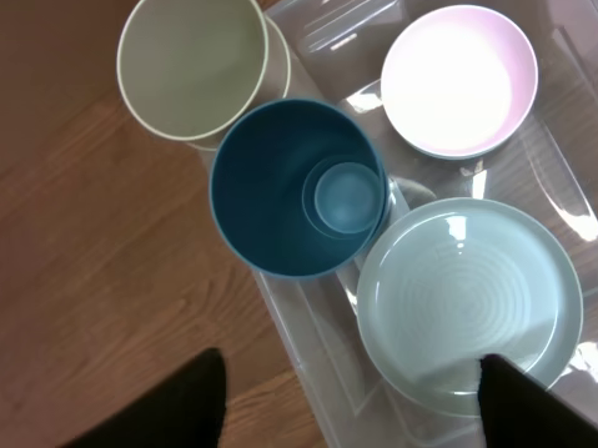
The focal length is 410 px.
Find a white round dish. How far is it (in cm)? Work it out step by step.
Pixel: (470, 293)
Endpoints: (364, 344), (571, 262)
Apparent size = √((571 - 364)² + (344 - 262)²) = 223 px
Actual size ≈ 18.9 cm
Distance = focal length × actual size / apparent size = 410 × 18.9 / 223 = 34.7 cm
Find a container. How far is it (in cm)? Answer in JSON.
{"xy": [594, 167], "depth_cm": 36.0}
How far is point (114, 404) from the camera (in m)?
0.458
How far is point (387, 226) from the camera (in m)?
0.388
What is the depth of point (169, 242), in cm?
44.7
